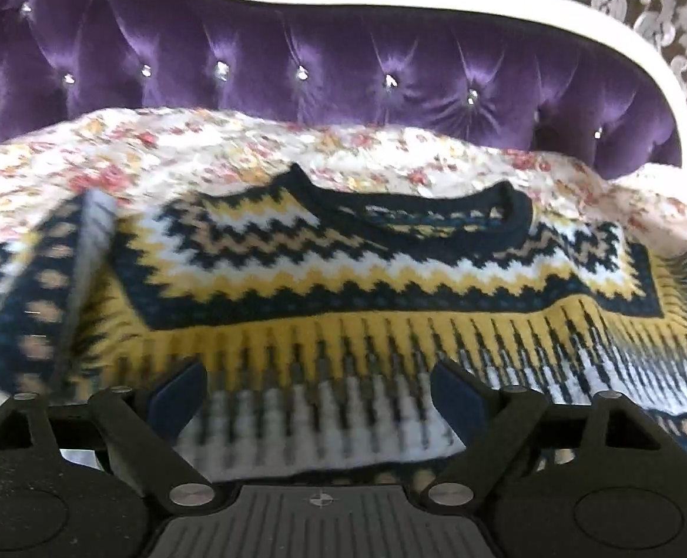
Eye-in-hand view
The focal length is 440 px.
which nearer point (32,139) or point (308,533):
point (308,533)
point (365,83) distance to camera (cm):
42
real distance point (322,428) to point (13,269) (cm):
17
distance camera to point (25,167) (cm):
28
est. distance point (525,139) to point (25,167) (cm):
48
